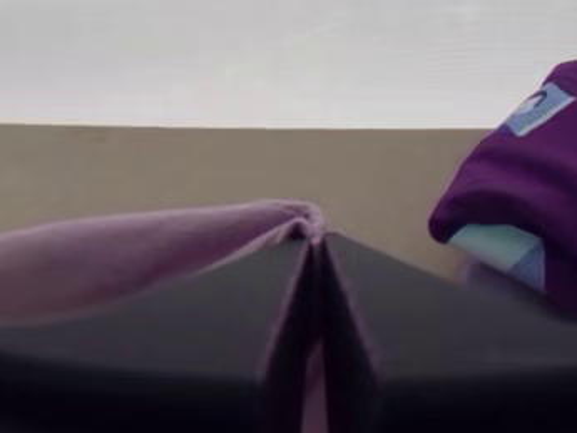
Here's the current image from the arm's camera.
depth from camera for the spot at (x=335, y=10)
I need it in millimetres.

395 mm.

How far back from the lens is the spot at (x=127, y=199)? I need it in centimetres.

About 39.4 cm from the camera.

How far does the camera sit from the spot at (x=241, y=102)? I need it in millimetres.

Close to 465 mm.

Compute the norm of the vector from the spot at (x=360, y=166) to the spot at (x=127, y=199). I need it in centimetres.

About 16.3 cm, straight-line.

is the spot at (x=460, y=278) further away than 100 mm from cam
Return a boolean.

True

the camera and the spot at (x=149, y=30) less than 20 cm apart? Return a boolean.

False

